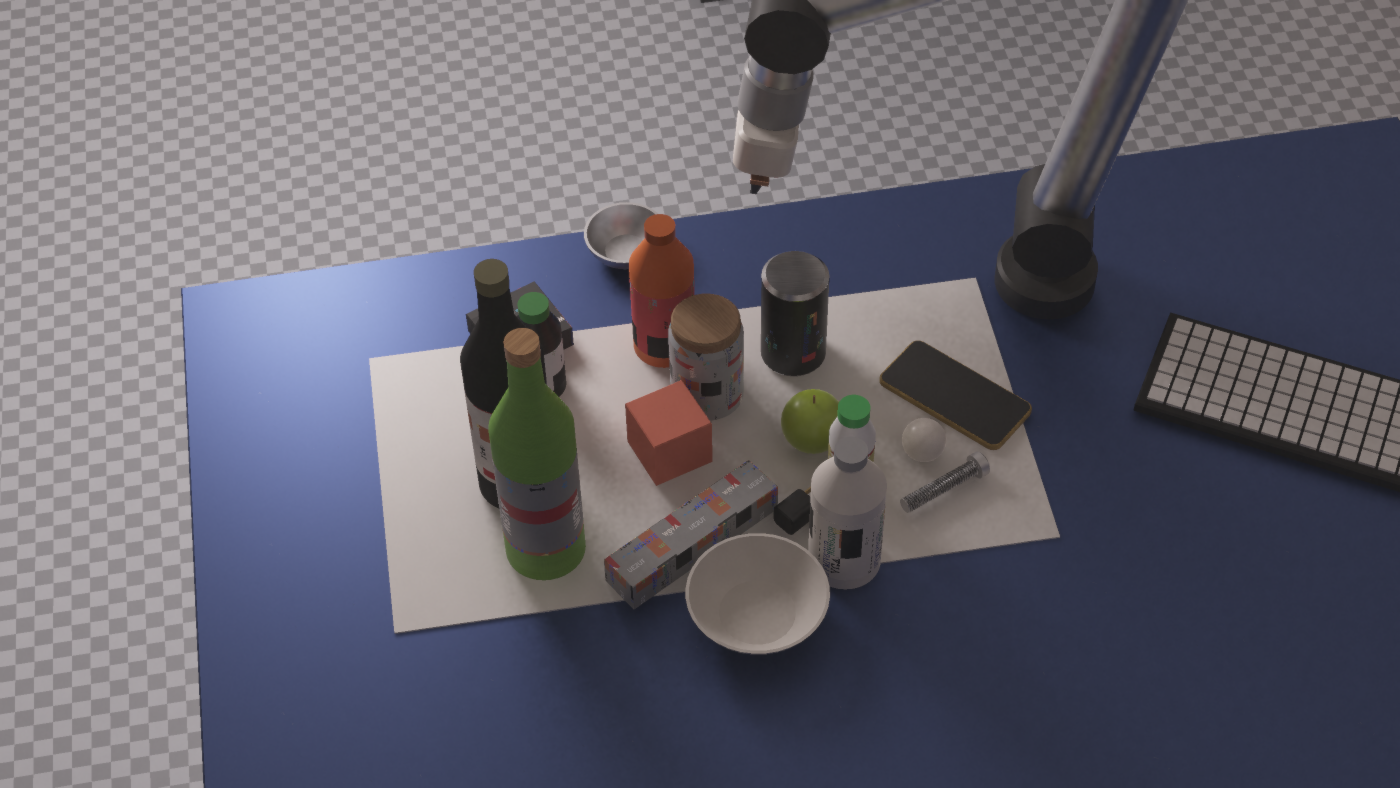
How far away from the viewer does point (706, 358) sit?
212.7 cm

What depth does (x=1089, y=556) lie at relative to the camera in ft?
6.889

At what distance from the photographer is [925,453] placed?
2.143 meters

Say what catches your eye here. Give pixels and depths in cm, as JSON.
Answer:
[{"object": "jar", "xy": [708, 352], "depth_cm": 212.2}, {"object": "bowl", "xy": [616, 232], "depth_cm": 236.2}]

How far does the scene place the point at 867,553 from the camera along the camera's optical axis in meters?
2.042

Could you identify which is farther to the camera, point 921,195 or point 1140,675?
point 921,195

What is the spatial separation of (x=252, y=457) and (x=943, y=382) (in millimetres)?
687

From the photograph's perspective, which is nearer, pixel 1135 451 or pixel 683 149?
pixel 1135 451

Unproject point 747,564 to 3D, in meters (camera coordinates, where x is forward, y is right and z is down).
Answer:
(2.080, 0.044, 0.159)

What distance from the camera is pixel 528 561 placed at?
2.069 metres

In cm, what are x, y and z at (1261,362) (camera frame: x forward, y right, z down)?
(222.8, 56.1, -3.1)

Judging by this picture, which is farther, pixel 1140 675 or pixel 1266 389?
pixel 1266 389

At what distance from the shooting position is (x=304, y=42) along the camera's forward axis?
11.781ft

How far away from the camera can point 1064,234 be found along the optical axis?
219.4cm

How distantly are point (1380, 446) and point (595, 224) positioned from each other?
0.824 m

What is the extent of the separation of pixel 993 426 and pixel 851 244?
0.934ft

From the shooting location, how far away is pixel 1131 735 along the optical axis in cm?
197.8

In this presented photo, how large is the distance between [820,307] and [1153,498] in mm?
369
